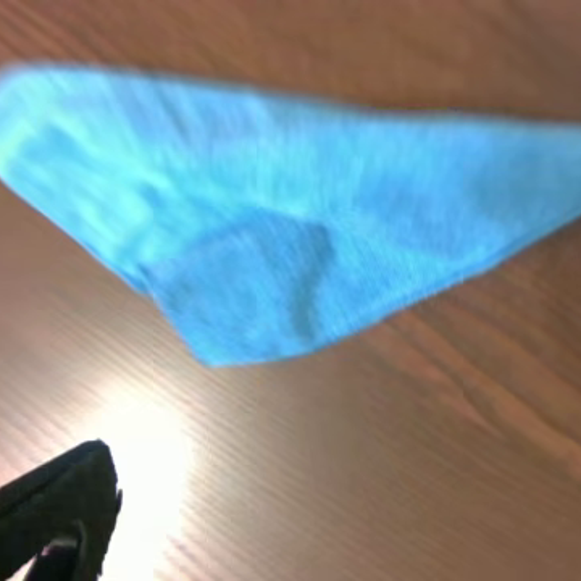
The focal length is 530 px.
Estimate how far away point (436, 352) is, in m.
0.304
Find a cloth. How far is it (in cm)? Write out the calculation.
Location: (286, 210)
Edges: (298, 354), (327, 102)
Size in pixels = √((327 − 298)² + (354 − 102)²) = 254 px
Physical size ≈ 15.3 cm
Distance from the camera = focal length × physical size / size in pixels = 530 × 15.3 / 254 = 31.9 cm
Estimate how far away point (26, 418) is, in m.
0.319
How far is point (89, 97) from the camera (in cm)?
32.8
